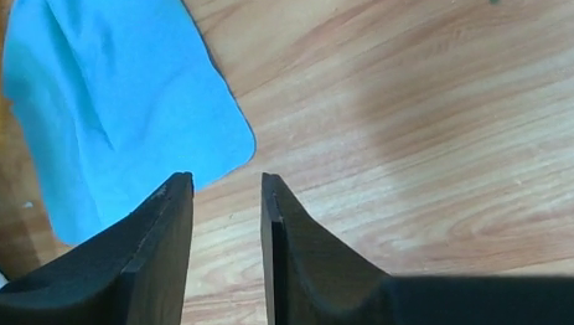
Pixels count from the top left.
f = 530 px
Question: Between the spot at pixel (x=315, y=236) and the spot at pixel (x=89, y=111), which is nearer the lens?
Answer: Comparing the spot at pixel (x=89, y=111) and the spot at pixel (x=315, y=236), the smaller distance from the camera belongs to the spot at pixel (x=315, y=236).

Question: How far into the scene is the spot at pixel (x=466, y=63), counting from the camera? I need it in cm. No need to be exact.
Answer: The distance from the camera to the spot at pixel (x=466, y=63) comes out to 19 centimeters.

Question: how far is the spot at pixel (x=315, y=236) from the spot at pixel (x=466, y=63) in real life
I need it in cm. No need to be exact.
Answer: The actual distance between the spot at pixel (x=466, y=63) and the spot at pixel (x=315, y=236) is close to 12 centimeters.

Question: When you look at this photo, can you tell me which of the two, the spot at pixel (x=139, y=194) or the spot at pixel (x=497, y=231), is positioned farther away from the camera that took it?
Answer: Given the spot at pixel (x=139, y=194) and the spot at pixel (x=497, y=231), the farther one from the lens is the spot at pixel (x=139, y=194).

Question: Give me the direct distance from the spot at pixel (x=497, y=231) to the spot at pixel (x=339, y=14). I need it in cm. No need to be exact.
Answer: Measured in 3D, the distance from the spot at pixel (x=497, y=231) to the spot at pixel (x=339, y=14) is 10 centimeters.

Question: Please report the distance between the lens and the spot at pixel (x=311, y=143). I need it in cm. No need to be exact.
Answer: The camera sees the spot at pixel (x=311, y=143) at a depth of 22 centimeters.

